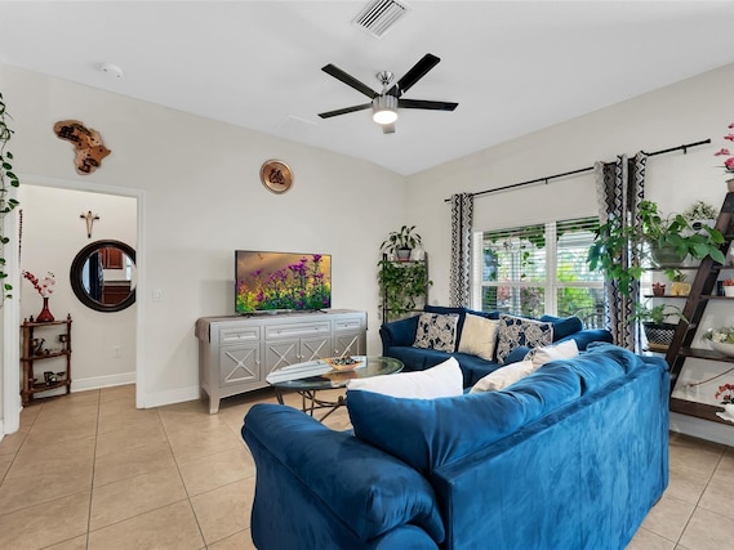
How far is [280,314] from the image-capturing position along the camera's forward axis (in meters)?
3.89

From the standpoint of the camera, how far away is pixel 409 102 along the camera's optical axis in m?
2.70

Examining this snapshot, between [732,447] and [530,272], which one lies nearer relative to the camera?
[732,447]

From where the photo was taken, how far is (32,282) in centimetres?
386

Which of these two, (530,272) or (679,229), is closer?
(679,229)

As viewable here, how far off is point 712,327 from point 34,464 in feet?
16.6

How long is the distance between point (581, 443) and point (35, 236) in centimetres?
527

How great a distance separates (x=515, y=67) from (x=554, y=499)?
292 cm

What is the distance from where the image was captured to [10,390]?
295cm

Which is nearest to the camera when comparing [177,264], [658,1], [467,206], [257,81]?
[658,1]

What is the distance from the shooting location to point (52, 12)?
7.80 feet

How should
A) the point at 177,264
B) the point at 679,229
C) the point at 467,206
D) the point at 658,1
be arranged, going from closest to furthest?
the point at 658,1 < the point at 679,229 < the point at 177,264 < the point at 467,206

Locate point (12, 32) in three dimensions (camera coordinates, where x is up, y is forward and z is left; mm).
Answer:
(1704, 2580, 2492)

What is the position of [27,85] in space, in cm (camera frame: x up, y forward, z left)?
(157, 303, 280)

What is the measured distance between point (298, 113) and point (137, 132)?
5.05 feet

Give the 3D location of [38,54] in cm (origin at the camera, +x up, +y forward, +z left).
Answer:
(170, 282, 253)

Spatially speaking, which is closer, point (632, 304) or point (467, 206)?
point (632, 304)

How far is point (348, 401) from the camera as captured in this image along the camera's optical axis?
3.71ft

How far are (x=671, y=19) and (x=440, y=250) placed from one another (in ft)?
10.4

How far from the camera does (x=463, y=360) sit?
137 inches

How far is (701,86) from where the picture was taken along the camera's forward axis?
284 cm

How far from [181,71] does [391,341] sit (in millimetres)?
3259

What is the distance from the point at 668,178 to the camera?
300 cm
